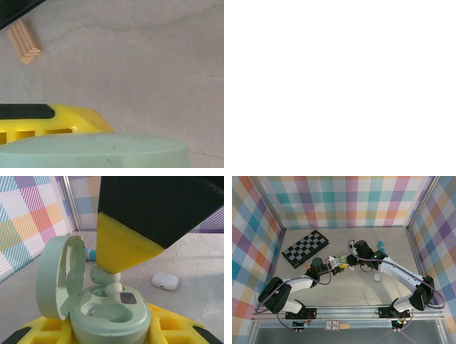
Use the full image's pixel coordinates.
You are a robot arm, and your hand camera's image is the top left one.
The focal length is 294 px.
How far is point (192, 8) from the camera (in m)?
0.329
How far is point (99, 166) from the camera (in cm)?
7.2
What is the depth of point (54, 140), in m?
0.090
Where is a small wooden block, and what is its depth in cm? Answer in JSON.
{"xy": [25, 42], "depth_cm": 40.1}
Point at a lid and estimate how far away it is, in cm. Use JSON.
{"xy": [90, 157], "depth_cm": 7.2}
